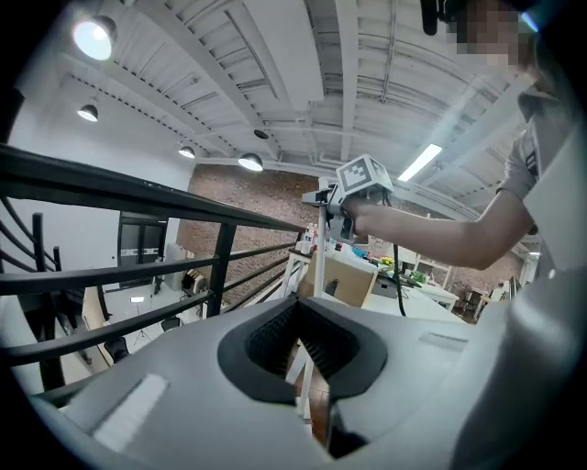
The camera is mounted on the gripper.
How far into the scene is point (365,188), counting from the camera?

roughly 0.21 metres

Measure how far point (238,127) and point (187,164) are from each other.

roughly 3.22 metres

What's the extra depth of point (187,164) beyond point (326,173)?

roughly 1.00 metres

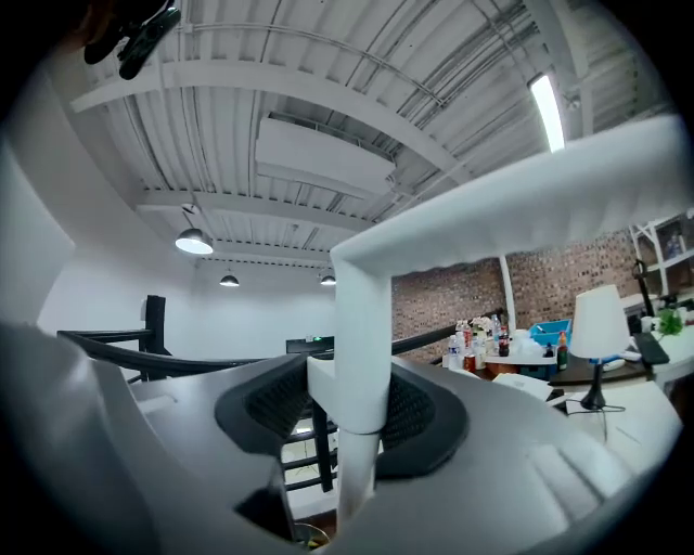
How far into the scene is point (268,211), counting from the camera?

roughly 2.45 metres

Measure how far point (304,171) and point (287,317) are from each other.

roughly 5.15 metres

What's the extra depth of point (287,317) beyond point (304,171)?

roughly 4.05 metres

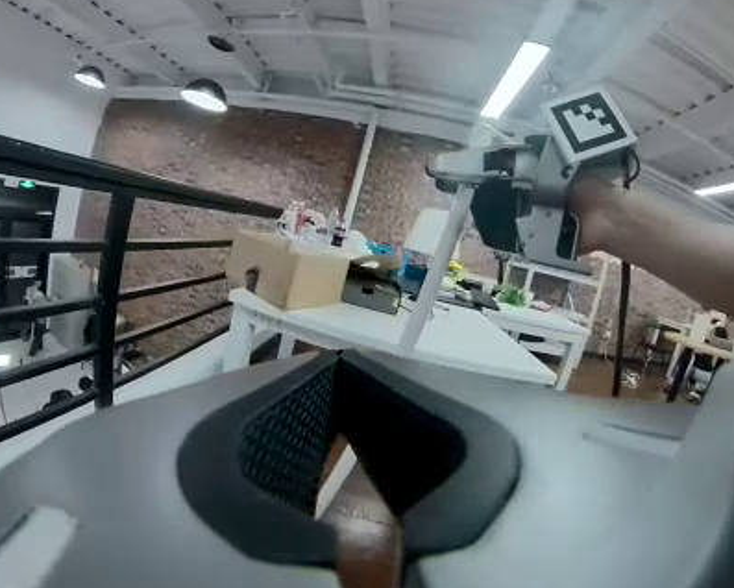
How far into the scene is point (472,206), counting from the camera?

roughly 0.29 metres

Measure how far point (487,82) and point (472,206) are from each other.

roughly 3.52 metres

